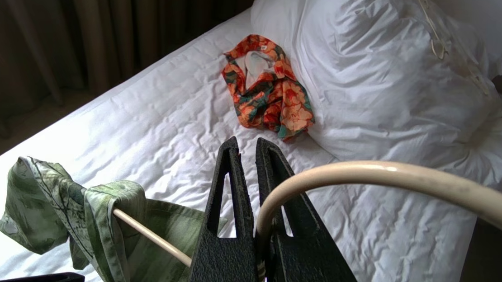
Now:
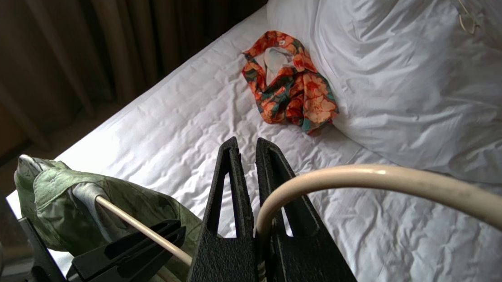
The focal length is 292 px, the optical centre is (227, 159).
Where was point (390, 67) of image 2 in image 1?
[367, 82]
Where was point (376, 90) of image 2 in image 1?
[352, 104]
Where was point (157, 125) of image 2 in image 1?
[130, 120]
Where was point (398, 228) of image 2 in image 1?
[363, 239]
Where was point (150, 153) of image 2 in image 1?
[121, 149]
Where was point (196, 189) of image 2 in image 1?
[167, 189]
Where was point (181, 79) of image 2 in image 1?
[159, 74]
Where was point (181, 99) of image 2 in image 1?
[157, 94]
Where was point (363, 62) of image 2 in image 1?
[342, 75]
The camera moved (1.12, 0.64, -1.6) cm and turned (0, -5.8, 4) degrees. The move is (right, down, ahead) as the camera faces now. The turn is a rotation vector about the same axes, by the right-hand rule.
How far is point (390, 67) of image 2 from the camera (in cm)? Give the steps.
Match in image 1: (367, 82)
Lens distortion: small
Without the rotation = (367, 82) rotated by (0, 5.8, -4) degrees = (399, 67)
Shift in x = 399 − 390 = 9 px, too small to triangulate
Depth ≈ 81.3 cm
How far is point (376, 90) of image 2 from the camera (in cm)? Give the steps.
Match in image 1: (352, 104)
Lens distortion: small
Without the rotation = (352, 104) rotated by (0, 5.8, -4) degrees = (384, 91)
Shift in x = 384 − 376 = 8 px, too small to triangulate
Depth ≈ 84.4 cm
